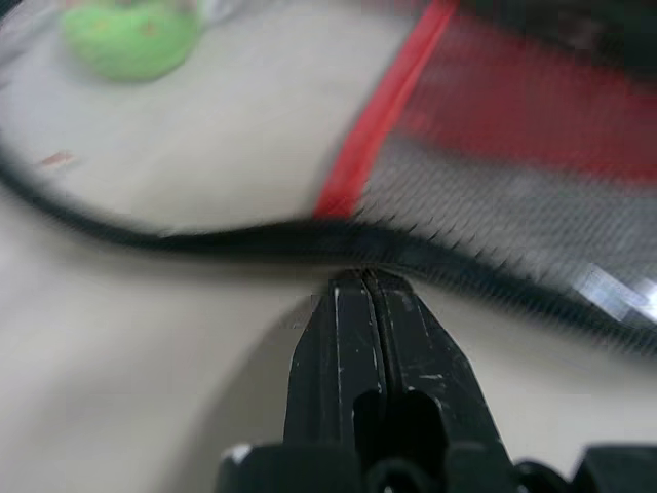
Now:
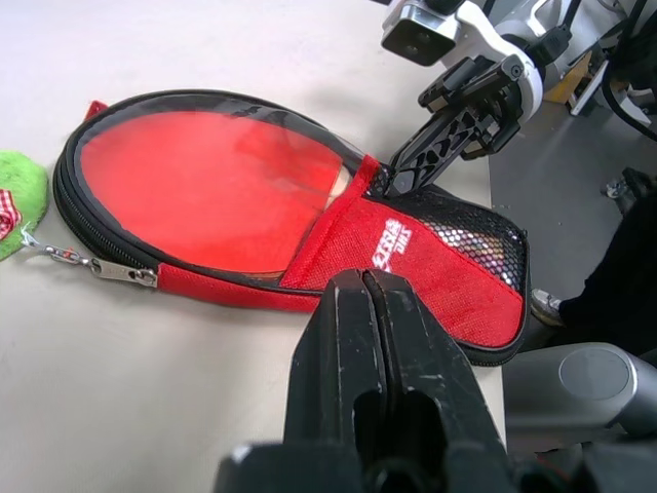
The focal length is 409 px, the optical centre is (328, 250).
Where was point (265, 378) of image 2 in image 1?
out of view
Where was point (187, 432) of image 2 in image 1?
out of view
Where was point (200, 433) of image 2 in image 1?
out of view
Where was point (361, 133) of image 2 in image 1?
out of view
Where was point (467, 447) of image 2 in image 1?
on the gripper
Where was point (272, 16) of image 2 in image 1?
out of view
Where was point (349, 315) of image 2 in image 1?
on the gripper
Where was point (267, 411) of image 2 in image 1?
out of view
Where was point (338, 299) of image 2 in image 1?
on the gripper
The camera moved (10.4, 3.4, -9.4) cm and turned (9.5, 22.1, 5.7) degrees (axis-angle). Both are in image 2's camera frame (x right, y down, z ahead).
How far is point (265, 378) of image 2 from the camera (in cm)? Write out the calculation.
Match in image 1: out of view, so can't triangulate
Estimated depth: about 17.4 cm
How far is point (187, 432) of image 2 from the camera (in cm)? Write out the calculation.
Match in image 1: out of view, so can't triangulate
Estimated depth: about 15.3 cm
